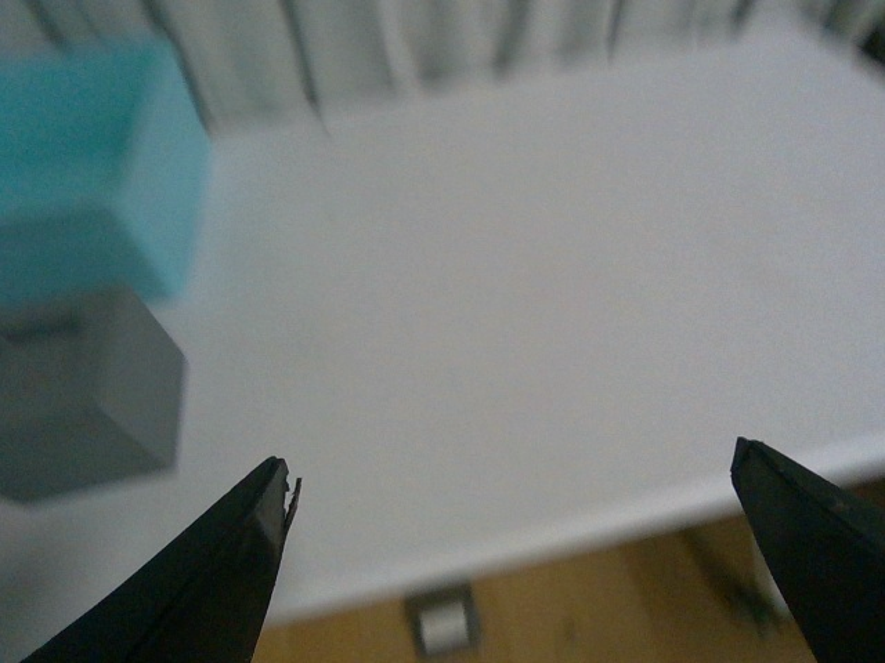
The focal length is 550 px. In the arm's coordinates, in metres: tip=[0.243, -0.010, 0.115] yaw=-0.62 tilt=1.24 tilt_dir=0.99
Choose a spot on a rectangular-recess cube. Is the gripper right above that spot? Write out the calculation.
Rectangular-recess cube: pixel (83, 392)
Spot straight below the gripper: below the image
Gap right in the image ≈ -0.202 m
Gap up in the image ≈ 0.110 m
Image right, in the arm's axes = (cos(yaw), sin(yaw)) = (cos(-0.62), sin(-0.62)) = (0.814, -0.581)
Image up, in the arm's axes = (-sin(yaw), cos(yaw)) = (0.581, 0.814)
Move = gap right × image right + gap up × image up = -0.202 × (0.814, -0.581) + 0.110 × (0.581, 0.814) = (-0.101, 0.207) m
New position = tip + move = (0.243, -0.010) + (-0.101, 0.207) = (0.142, 0.197) m
Distance to move = √((-0.101)² + 0.207²) = 0.230 m
Lined up (within 0.02 m)? 0.230 ≥ 0.02, so no
